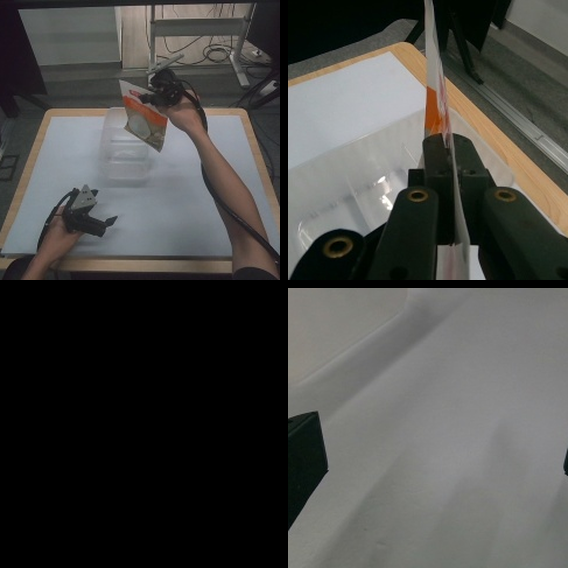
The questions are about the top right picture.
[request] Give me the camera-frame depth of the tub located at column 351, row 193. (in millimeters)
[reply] Approximately 325 mm.
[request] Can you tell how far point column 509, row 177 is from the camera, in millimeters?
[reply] Approximately 263 mm.
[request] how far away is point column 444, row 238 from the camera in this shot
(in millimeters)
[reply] Approximately 79 mm.
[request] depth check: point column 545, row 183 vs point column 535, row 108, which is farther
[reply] Point column 535, row 108.
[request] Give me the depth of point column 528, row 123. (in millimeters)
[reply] Approximately 1292 mm.
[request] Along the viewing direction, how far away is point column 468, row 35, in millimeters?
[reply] Approximately 1394 mm.
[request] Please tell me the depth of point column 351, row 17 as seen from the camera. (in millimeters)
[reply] Approximately 1266 mm.
